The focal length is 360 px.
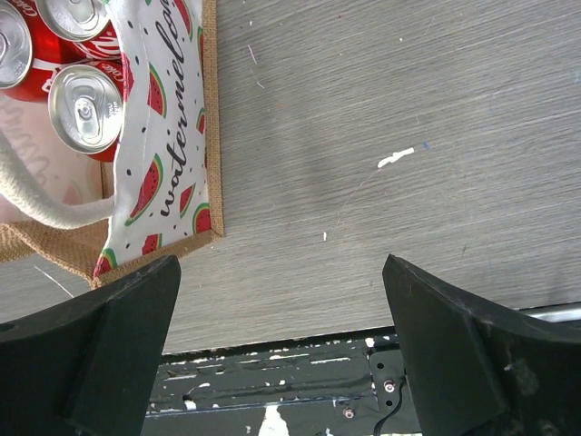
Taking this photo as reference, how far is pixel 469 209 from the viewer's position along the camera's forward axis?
0.29m

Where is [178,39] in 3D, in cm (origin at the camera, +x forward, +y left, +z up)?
(24.1, 7.3, 12.5)

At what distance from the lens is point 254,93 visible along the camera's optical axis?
0.31 metres

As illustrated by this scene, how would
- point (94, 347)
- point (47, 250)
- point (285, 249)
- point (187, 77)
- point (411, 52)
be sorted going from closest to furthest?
point (94, 347)
point (47, 250)
point (187, 77)
point (411, 52)
point (285, 249)

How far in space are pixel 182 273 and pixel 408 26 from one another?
0.30 m

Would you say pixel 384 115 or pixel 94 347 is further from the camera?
pixel 384 115

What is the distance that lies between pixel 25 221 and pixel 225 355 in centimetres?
23.6

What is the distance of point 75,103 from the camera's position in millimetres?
220

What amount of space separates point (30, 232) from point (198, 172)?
133mm

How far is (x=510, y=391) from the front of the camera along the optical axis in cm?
6.7

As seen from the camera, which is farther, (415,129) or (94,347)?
(415,129)

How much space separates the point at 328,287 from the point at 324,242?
0.142 ft

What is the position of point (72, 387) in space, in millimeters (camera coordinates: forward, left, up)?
(77, 46, -36)

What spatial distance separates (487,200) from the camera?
0.29 m

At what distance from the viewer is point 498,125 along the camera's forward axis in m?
0.28

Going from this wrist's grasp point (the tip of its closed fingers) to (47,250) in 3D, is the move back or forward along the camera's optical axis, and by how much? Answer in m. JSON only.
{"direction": "forward", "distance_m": 0.055}

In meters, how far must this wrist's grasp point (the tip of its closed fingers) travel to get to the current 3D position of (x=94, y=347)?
0.08

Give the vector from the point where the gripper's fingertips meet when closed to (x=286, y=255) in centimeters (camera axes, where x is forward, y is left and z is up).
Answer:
(18.7, -0.3, -1.4)

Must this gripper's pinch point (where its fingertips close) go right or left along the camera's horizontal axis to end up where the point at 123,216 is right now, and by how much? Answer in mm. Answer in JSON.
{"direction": "left", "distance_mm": 88}

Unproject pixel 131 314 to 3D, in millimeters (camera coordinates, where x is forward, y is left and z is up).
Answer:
(105, 46, -27)

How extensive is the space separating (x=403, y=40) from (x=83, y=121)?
241mm

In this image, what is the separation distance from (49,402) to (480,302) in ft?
0.33

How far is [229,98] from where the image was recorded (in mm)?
317

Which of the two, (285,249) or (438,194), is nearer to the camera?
(438,194)

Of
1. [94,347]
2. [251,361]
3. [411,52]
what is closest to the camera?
[94,347]

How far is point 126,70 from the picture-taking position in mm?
175

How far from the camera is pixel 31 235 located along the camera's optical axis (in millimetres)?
206
